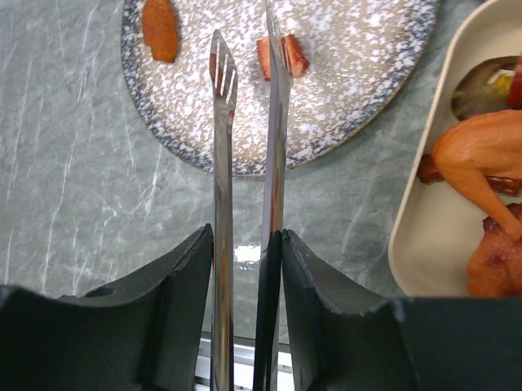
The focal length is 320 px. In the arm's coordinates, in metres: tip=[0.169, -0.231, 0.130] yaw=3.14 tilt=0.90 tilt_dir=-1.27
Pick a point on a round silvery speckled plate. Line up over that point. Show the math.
Round silvery speckled plate: at (361, 45)
Going straight down, the gripper lands at: (306, 214)
Error right in the image ≈ 0.042 m
Error up in the image ≈ 0.128 m
Image right, in the arm's axes = (cos(yaw), sin(yaw)) = (cos(3.14), sin(3.14)) = (-1.000, 0.002)
Image up, in the arm's axes = (-sin(yaw), cos(yaw)) = (-0.002, -1.000)
Move = error right * image right + error up * image up = 0.042 * (-1.000, 0.002) + 0.128 * (-0.002, -1.000) = (-0.042, -0.128) m
New position = tip + move = (0.169, -0.231) + (-0.042, -0.128) = (0.127, -0.359) m
Length of the move = sqrt((-0.042)^2 + (-0.128)^2) = 0.135 m
Lined up to begin with (within 0.02 m)? 0.135 >= 0.02, so no
